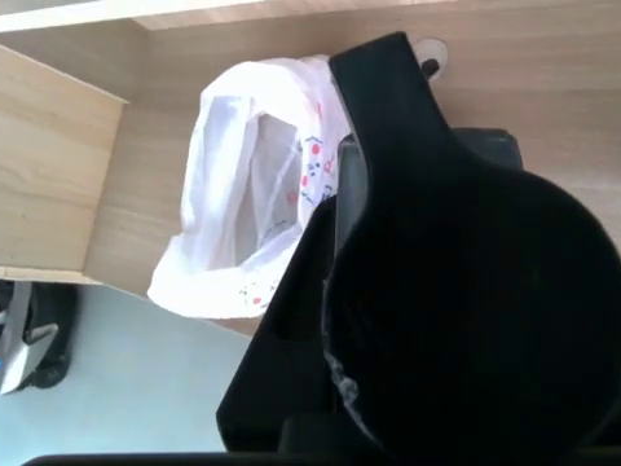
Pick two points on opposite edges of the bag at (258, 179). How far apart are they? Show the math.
Physical size ≈ 32.4 cm
Endpoints: (221, 317), (291, 60)
Size in the image = sqrt((291 - 221)^2 + (317 - 60)^2) = 266 px
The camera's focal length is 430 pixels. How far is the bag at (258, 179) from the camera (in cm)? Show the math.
Distance from the camera = focal length * physical size / size in the image = 430 * 32.4 / 266 = 52.4 cm
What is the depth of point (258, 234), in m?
0.582
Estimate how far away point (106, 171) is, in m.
0.762
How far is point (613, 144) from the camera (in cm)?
42.1
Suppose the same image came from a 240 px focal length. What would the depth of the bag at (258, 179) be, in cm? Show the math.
Distance from the camera = focal length * physical size / size in the image = 240 * 32.4 / 266 = 29.2 cm
